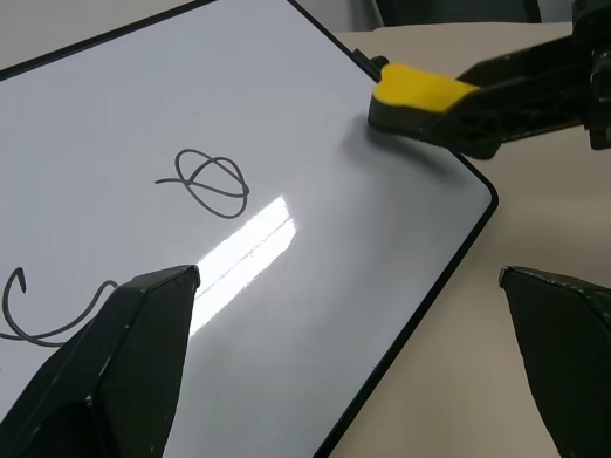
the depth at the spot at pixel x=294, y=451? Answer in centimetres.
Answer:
About 16.1 centimetres from the camera.
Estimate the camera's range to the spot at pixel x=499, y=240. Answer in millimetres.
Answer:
254 millimetres, roughly.
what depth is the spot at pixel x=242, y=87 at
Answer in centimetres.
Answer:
Maybe 23.7 centimetres.
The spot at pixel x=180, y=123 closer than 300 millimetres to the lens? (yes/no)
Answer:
Yes
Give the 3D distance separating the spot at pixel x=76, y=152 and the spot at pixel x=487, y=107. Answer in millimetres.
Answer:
Somewhere around 172 millimetres.
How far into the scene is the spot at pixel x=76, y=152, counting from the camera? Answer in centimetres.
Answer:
18.7 centimetres, roughly.
